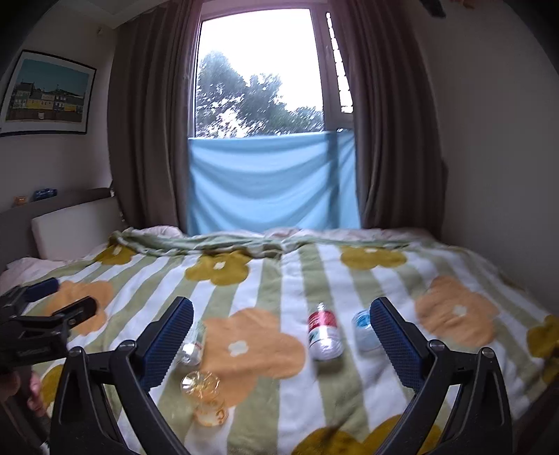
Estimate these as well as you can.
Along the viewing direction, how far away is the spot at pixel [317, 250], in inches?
Somewhere near 31.3 in.
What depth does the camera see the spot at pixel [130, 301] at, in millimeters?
Somewhere near 540 mm.
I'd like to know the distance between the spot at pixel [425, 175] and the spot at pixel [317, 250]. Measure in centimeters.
It comes to 89.7 cm.
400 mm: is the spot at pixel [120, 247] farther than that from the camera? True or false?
True.
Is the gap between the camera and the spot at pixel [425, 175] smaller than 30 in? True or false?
False.
